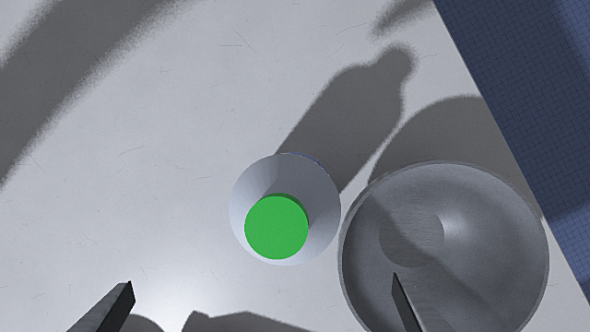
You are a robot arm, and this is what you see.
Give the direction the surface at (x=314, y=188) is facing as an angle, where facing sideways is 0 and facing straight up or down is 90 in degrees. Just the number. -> 35
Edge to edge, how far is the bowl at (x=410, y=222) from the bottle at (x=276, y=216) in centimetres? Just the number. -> 0.8
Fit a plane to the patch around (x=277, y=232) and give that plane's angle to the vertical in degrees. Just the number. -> 90
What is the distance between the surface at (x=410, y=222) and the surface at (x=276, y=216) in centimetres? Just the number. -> 18.2
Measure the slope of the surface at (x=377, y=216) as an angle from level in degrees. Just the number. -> 37
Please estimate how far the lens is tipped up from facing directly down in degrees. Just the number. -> 4
